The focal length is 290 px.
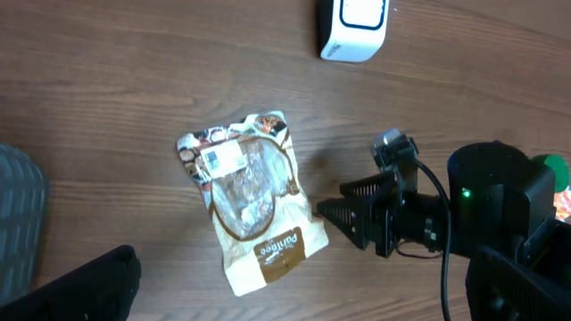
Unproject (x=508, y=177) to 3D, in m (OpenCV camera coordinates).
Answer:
(0.173, 0.013, 0.224)

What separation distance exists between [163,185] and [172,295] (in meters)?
0.142

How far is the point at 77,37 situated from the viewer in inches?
14.23

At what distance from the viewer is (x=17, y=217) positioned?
0.250m

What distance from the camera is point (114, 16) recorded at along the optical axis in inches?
14.82

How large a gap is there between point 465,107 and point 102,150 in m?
0.605

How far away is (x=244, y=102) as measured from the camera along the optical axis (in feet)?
1.374

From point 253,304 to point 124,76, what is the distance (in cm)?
35.2

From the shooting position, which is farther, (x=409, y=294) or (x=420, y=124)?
(x=420, y=124)

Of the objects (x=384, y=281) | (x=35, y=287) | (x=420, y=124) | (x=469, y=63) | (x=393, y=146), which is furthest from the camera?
(x=469, y=63)

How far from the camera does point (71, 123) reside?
0.352 meters

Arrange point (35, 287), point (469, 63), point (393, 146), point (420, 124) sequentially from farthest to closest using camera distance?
point (469, 63)
point (420, 124)
point (35, 287)
point (393, 146)

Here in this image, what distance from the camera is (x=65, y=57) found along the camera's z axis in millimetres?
356

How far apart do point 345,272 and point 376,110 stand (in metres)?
0.267

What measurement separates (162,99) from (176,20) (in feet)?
0.378

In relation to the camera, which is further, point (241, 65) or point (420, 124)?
point (420, 124)

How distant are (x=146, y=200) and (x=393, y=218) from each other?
0.303 meters

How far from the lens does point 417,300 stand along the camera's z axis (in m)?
0.480

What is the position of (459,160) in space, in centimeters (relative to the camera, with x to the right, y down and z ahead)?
(15.1, -0.1, 25.3)

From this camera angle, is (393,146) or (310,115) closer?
(393,146)

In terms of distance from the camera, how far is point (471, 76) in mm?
556

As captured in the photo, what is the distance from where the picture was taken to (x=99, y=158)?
0.358m

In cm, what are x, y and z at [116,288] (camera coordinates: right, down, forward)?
(-5.0, 3.7, 8.5)
